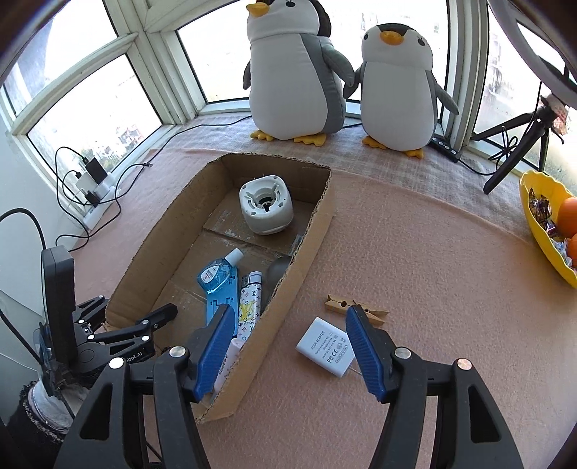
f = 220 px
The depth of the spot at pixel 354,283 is 214 millimeters.
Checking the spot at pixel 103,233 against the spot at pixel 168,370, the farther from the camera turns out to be the spot at pixel 103,233.
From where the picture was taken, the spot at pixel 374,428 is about 138 millimeters away.
